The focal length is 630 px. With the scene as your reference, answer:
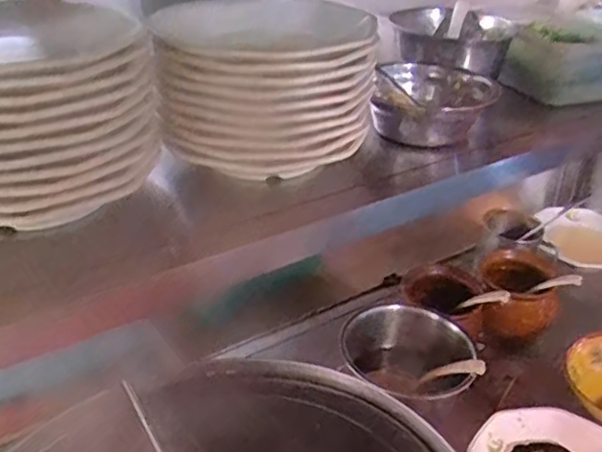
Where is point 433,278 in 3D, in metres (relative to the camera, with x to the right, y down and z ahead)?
(0.177, 0.070, 0.840)

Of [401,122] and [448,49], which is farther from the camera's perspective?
[448,49]

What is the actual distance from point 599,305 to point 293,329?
497 millimetres

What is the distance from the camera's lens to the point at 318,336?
0.860 m

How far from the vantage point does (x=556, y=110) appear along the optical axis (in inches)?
28.21

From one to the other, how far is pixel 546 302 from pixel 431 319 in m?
0.189

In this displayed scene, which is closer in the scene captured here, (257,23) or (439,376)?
(257,23)

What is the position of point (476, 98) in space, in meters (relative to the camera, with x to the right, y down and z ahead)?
(0.168, -0.122, 0.601)

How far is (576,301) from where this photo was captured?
99.2 centimetres

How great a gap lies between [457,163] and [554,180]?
558 mm

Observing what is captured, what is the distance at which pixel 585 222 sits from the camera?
1097 millimetres

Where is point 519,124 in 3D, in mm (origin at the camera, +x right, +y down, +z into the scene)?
(276, -129, 790)

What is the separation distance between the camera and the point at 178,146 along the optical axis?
0.495m

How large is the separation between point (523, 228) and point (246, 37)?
63.3cm

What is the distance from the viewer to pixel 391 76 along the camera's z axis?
24.63 inches

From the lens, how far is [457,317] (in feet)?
2.664

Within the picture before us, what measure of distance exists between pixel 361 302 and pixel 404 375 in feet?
0.489

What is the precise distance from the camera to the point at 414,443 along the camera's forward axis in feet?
2.028

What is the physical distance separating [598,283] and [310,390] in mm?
550

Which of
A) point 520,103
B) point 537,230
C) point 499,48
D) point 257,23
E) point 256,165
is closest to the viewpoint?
point 256,165

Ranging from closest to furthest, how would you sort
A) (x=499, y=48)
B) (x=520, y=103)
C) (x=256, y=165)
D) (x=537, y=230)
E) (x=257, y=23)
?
(x=256, y=165) < (x=257, y=23) < (x=499, y=48) < (x=520, y=103) < (x=537, y=230)

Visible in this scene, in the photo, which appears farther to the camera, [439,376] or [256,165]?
[439,376]

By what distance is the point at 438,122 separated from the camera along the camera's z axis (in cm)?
57.0
